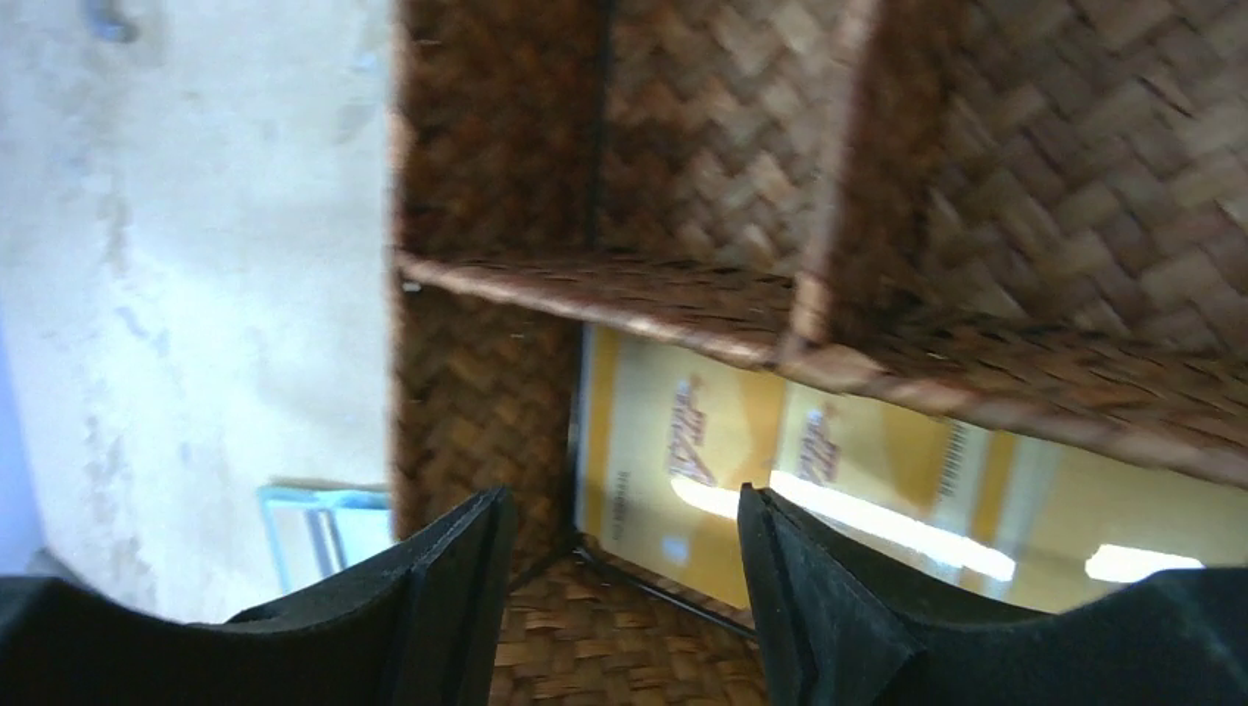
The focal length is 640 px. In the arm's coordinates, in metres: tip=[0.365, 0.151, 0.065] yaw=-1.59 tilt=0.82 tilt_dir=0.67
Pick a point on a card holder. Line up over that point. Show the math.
Card holder: pixel (317, 530)
Going straight down, the gripper lands at: (726, 461)
Gap right in the image ~ -0.232 m
Gap up in the image ~ -0.075 m
Image right, in the arm's axes = (cos(yaw), sin(yaw)) = (cos(-1.59), sin(-1.59)) = (-0.019, -1.000)
Image up, in the arm's axes = (-sin(yaw), cos(yaw)) = (1.000, -0.019)
Move = gap right * image right + gap up * image up = -0.232 * (-0.019, -1.000) + (-0.075) * (1.000, -0.019) = (-0.071, 0.233) m
New position = tip + move = (0.365, 0.151) + (-0.071, 0.233) = (0.294, 0.384) m
Distance to move = sqrt((-0.071)**2 + 0.233**2) = 0.244 m
Already lined up (within 0.02 m)? 0.244 >= 0.02, so no
